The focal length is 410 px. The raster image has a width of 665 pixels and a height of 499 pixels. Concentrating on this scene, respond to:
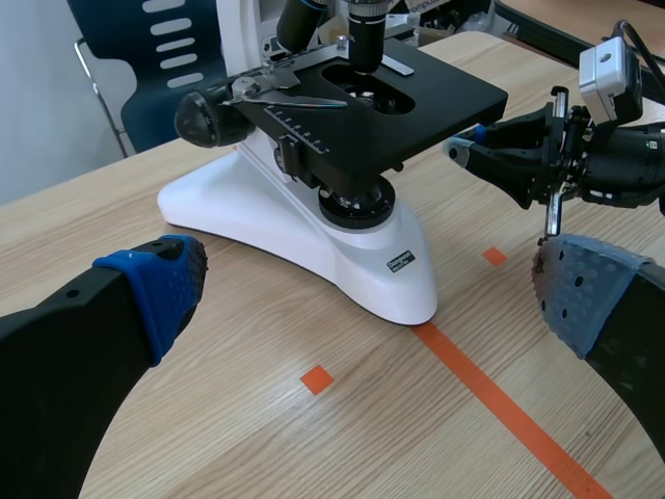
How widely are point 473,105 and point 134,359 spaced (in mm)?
246

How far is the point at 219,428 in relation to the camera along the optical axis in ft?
0.99

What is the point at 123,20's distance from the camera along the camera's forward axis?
1008 mm

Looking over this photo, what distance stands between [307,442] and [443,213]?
27.6 centimetres

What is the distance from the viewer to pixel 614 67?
0.25 m

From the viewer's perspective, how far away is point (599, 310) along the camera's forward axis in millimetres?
87

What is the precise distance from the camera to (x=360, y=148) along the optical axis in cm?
23.1

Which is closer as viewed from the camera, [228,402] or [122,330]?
[122,330]

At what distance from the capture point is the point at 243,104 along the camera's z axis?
275mm

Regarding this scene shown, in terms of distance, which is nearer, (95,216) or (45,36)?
(95,216)

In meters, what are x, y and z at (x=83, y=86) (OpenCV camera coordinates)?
(-0.658, -0.444, 1.053)

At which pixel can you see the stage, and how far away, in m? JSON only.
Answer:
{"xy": [435, 94], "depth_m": 0.268}

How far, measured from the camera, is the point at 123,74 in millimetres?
1108

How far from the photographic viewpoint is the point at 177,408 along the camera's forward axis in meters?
0.31

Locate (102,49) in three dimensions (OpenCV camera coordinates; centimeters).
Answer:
(-58.4, -52.0, 101.1)

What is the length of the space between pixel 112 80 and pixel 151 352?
48.89 inches

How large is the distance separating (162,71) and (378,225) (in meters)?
1.12

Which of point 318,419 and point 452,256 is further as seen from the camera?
point 452,256
